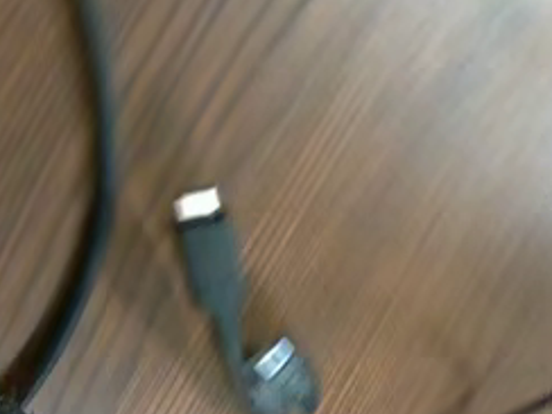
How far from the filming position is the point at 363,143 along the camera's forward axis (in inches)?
7.70

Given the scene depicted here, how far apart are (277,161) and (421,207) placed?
51 millimetres

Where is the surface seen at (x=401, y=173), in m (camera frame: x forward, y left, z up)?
(0.204, -0.036, 0.010)

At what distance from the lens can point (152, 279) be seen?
0.176 metres

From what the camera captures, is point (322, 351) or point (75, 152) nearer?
point (75, 152)

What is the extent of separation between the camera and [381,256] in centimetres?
20.8

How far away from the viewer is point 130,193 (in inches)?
6.63

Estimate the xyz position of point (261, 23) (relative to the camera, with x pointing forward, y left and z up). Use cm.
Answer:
(17.2, 0.3, 4.3)

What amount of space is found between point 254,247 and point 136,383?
4.2 cm

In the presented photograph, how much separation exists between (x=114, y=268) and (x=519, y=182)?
130 millimetres

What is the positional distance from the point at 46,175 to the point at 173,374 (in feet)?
0.191

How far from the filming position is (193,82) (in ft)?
0.553

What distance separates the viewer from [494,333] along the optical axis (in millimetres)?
241

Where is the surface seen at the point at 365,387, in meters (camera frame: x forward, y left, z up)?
(0.218, -0.027, -0.054)

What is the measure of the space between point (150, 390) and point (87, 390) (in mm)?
15

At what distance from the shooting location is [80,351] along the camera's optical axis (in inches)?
6.78

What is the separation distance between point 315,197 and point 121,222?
0.164 feet

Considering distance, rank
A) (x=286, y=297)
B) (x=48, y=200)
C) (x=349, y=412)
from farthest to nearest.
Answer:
(x=349, y=412) → (x=286, y=297) → (x=48, y=200)

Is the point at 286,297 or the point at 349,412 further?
the point at 349,412

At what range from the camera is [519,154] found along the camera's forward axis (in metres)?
0.226

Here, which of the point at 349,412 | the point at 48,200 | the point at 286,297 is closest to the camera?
the point at 48,200

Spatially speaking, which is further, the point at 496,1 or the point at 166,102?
the point at 496,1

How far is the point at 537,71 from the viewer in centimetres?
22.1
